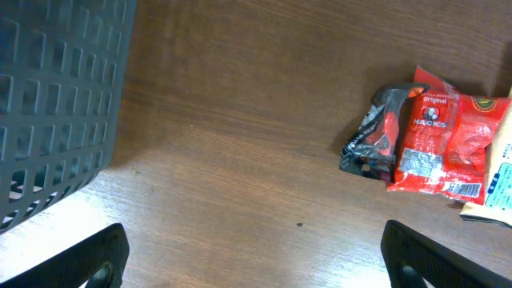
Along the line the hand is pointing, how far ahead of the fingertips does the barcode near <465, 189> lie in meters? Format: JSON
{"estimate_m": 0.195}
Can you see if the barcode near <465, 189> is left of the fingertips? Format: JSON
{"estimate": false}
